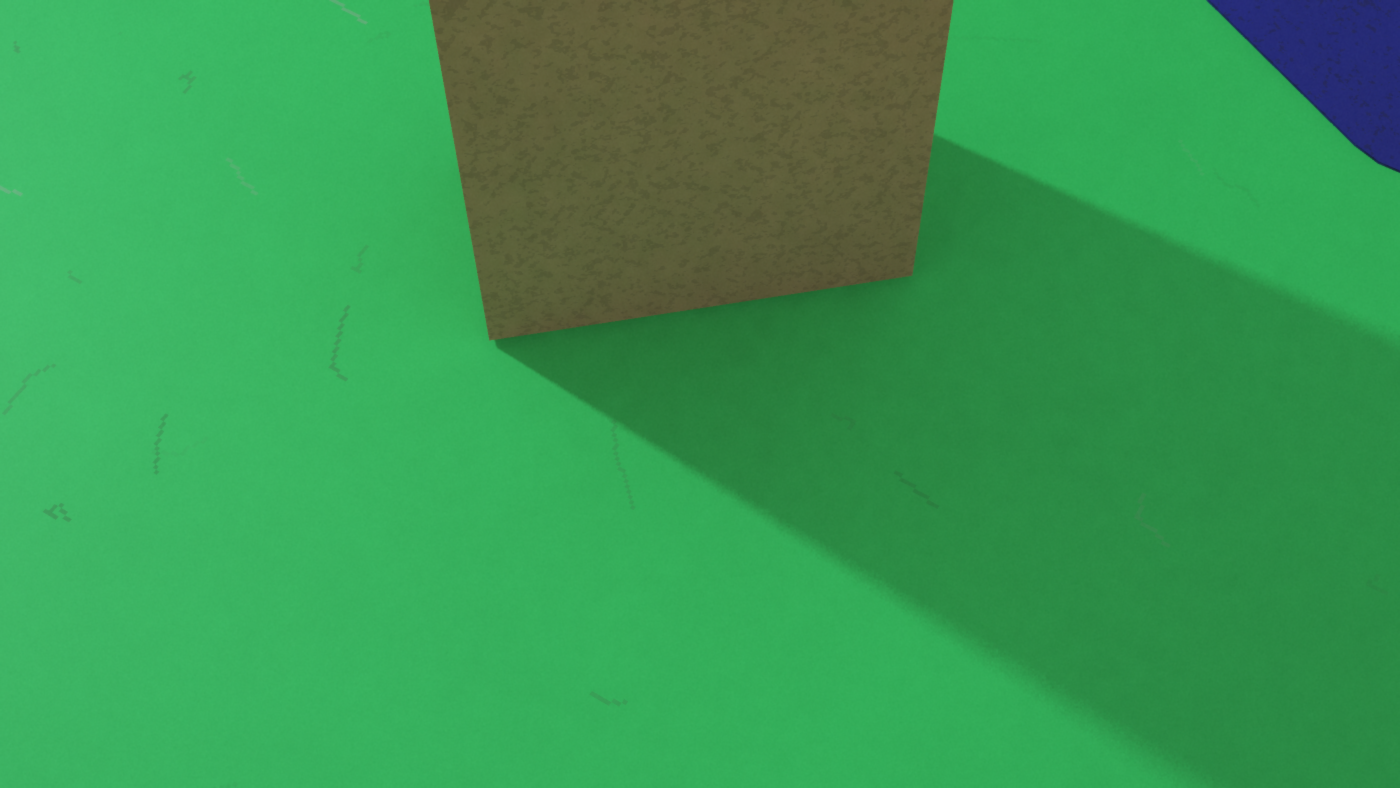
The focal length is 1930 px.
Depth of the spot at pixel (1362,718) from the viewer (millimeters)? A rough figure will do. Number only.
292
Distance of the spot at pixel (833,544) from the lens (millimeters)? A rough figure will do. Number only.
308
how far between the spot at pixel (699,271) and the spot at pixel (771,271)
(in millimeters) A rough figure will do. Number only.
13
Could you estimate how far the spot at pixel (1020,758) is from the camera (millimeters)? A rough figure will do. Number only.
289
